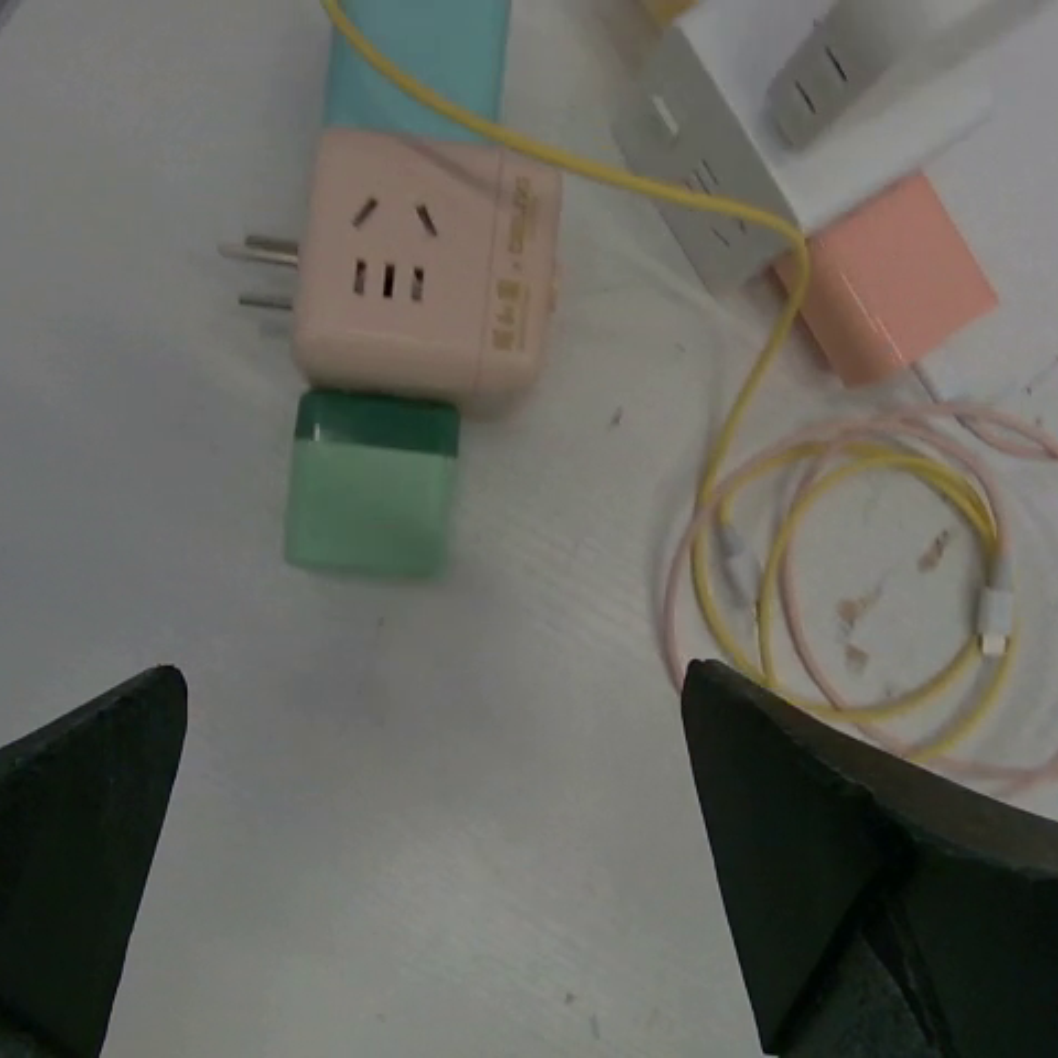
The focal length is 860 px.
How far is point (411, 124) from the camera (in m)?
0.196
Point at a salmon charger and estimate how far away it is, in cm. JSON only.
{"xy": [893, 274], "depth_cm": 22.2}
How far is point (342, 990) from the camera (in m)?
0.245
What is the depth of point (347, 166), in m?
0.189
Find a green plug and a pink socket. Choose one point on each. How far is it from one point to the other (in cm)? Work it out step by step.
Green plug: pixel (371, 472), depth ≈ 21.2 cm
Pink socket: pixel (422, 265), depth ≈ 19.0 cm
Difference in the image plane ≈ 4.6 cm
Depth difference = 21.2 − 19.0 = 2.2 cm
Straight-line distance = √(difference in the image plane² + depth difference²) = √(4.6² + 2.2²) = 5.1 cm
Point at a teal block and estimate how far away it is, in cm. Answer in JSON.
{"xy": [415, 54], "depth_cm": 19.7}
